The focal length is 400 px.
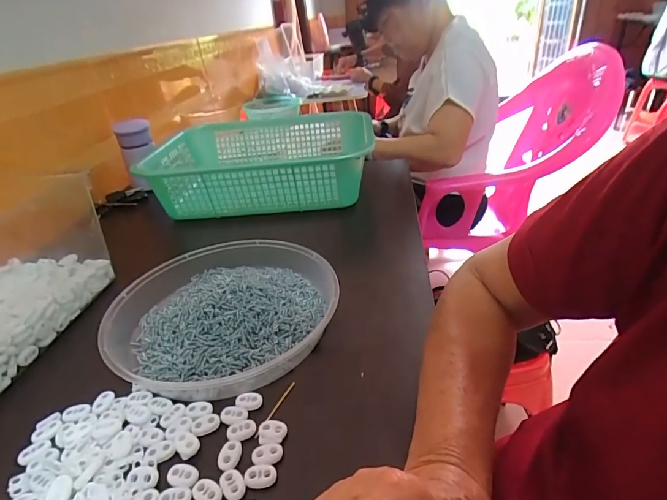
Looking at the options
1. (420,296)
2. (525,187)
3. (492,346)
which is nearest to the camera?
(492,346)

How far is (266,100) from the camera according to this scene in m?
1.75

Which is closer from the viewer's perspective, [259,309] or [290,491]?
[290,491]

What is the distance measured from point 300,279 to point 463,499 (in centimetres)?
31.9

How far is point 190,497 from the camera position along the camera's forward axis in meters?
0.27

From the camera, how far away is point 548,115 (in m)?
1.28

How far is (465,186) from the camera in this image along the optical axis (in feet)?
3.53

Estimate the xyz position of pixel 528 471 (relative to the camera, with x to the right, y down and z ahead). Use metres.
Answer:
(0.167, 0.190, 0.343)

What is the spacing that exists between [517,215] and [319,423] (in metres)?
1.12

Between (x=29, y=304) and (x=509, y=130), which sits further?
(x=509, y=130)

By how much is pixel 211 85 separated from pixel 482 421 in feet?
6.28

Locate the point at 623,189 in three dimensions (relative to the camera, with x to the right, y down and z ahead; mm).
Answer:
(167, -35, 230)

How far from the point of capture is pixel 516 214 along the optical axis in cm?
124.6

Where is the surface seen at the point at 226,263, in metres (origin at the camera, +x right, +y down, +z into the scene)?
(-0.138, 0.018, 0.514)

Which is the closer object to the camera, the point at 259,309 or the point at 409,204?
the point at 259,309

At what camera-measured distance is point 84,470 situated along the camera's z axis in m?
0.29

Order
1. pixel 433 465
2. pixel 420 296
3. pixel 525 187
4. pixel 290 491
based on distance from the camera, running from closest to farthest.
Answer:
pixel 433 465, pixel 290 491, pixel 420 296, pixel 525 187

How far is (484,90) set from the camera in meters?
1.04

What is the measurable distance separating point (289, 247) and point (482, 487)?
34.3 cm

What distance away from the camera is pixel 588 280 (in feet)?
0.86

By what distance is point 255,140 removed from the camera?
851mm

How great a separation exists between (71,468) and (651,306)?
0.39 metres

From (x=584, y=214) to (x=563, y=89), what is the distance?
45.66 inches
